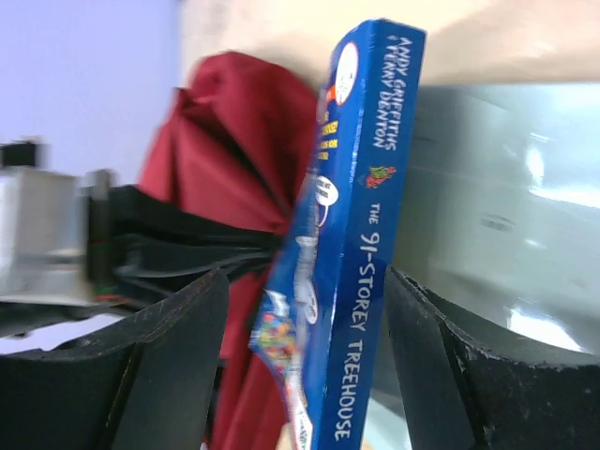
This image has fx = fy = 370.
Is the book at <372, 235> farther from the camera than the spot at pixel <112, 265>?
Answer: Nope.
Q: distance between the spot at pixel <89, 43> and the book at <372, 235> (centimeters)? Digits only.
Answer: 81.5
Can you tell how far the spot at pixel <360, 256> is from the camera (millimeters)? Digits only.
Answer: 148
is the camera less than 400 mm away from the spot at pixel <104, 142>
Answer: Nope.
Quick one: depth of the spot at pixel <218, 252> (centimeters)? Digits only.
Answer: 23.6
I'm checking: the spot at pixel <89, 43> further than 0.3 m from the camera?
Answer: Yep.
